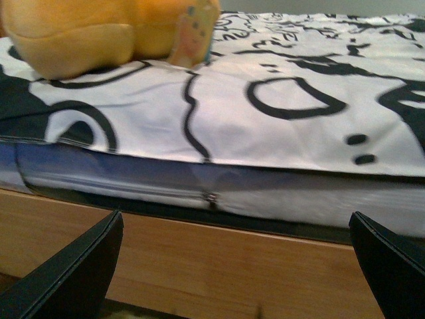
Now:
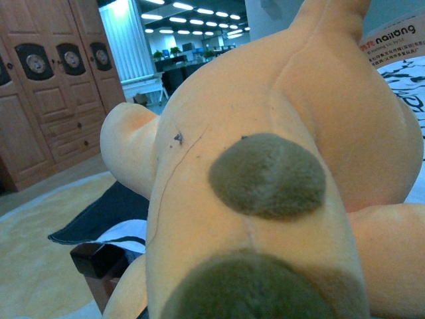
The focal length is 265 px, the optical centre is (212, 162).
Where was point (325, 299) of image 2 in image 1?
on the gripper
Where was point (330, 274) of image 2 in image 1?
moved
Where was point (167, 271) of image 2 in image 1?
moved
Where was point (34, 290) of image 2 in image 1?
out of view
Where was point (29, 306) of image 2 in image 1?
out of view
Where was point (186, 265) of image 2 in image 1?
moved
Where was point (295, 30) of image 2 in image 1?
out of view
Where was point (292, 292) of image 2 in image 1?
on the gripper
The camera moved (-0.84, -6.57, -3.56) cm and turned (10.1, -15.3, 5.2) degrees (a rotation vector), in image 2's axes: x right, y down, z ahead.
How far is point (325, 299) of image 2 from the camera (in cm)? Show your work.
Match in image 1: it moves with the camera, so can't triangulate
Depth by eye ≈ 5.4 cm
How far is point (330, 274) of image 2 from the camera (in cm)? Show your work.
Match in image 1: it moved, so can't triangulate
Depth by eye ≈ 5.5 cm
